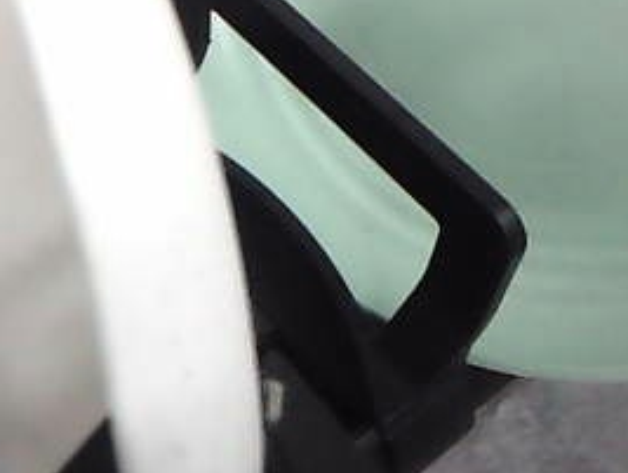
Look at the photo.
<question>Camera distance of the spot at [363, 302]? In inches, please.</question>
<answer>9.8 inches</answer>
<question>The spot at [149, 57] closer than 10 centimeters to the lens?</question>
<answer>yes</answer>
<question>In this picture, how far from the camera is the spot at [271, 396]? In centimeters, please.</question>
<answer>11.9 centimeters</answer>
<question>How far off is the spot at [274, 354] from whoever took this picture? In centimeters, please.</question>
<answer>24.4 centimeters</answer>
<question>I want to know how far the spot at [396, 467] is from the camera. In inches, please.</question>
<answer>9.6 inches</answer>
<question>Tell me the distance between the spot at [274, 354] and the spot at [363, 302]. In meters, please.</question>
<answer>0.024 meters</answer>
